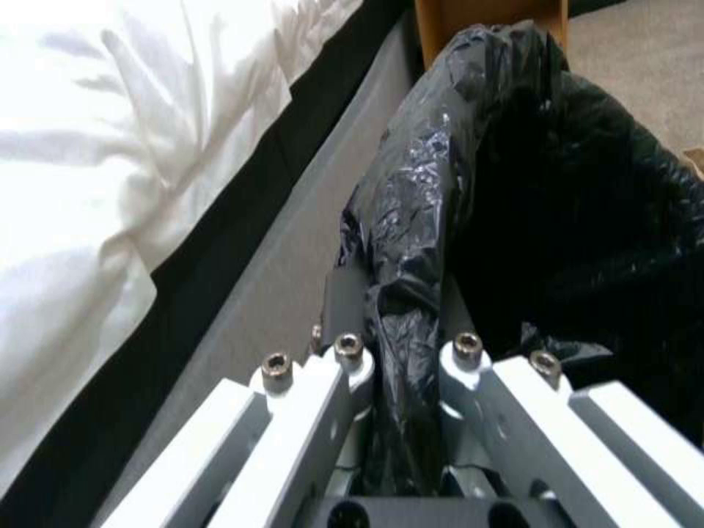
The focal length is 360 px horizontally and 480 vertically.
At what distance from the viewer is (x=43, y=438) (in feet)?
1.023

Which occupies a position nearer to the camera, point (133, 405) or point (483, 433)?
point (483, 433)

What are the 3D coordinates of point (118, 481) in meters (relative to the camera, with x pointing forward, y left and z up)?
(0.373, 0.247, -0.173)

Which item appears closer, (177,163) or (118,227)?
(118,227)

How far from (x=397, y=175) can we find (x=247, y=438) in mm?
73

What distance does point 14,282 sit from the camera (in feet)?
0.810

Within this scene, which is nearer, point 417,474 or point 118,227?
point 417,474

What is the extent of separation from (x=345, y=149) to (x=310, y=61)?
165mm

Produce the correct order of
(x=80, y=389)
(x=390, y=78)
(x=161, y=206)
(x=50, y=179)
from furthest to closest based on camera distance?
(x=390, y=78) > (x=161, y=206) > (x=80, y=389) > (x=50, y=179)

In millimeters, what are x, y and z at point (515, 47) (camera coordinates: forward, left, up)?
(139, -64, 63)

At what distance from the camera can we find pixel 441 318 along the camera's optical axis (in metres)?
0.102

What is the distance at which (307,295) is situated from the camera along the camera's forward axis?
0.654m

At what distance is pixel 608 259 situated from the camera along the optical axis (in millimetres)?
186

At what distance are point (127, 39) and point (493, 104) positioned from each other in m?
0.362

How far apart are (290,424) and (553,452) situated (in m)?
0.050

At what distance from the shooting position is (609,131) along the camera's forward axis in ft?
0.536

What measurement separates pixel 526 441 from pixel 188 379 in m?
0.452

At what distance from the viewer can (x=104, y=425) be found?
36.0 centimetres

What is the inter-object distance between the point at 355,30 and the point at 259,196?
504 mm

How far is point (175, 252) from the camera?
17.20 inches

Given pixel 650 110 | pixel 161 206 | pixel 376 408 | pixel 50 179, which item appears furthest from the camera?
pixel 650 110

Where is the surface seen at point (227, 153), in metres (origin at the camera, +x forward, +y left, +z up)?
(0.469, 0.164, 0.108)

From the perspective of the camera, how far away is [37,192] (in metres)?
0.263
